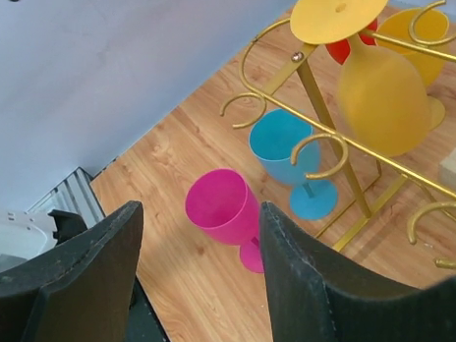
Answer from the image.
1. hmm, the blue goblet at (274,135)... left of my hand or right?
Pretty sure it's right.
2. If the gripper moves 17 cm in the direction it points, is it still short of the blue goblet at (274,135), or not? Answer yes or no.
yes
